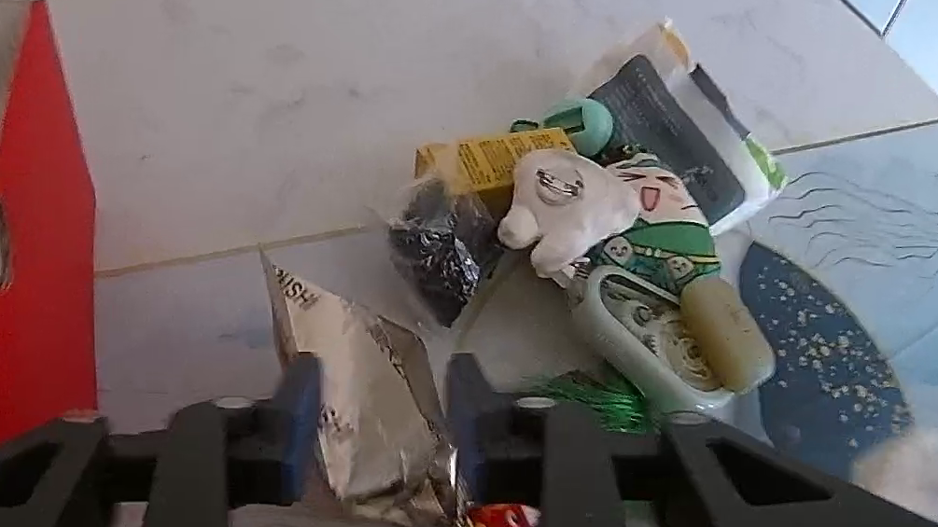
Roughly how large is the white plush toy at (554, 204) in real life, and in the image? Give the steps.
True span ≈ 4.6 cm
Edges: (514, 169), (599, 242)
Apparent span = √((599 − 514)² + (242 − 169)²) = 112 px
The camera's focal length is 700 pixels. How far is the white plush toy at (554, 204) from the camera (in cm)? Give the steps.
Distance = focal length × true span ÷ apparent span = 700 × 4.6 ÷ 112 = 28.7 cm
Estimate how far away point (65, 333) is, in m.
0.209
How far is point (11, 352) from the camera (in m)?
0.150
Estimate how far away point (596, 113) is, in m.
0.330
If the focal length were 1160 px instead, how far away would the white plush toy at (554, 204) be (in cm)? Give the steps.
Distance = focal length × true span ÷ apparent span = 1160 × 4.6 ÷ 112 = 47.6 cm
